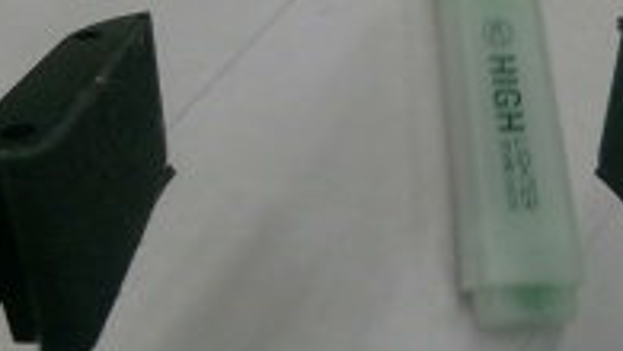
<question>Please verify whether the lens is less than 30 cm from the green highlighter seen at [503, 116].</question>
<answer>Yes</answer>
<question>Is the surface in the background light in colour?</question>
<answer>Yes, the background surface is a light whitish grey.</answer>
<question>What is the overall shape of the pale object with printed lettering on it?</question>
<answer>It is long and narrow, like a flattened bar.</answer>
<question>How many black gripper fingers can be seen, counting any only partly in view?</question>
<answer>Two black gripper fingers can be seen, one at each side.</answer>
